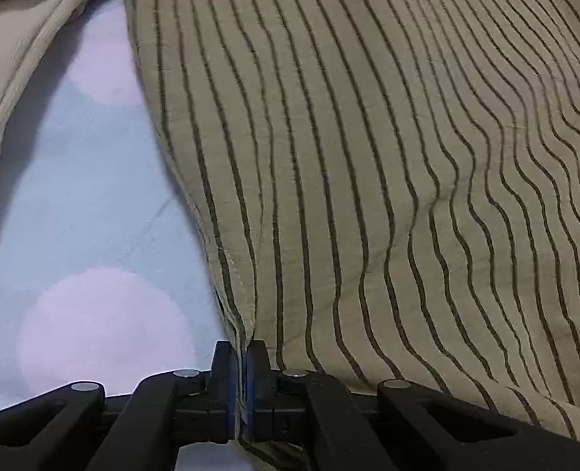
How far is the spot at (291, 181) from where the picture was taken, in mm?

190 mm.

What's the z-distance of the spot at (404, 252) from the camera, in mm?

186 mm.

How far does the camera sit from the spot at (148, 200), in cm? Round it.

19 cm.

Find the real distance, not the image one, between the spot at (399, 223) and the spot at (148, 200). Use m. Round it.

0.10 m.

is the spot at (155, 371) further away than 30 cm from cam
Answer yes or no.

No.

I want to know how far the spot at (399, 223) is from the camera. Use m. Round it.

0.19 m.

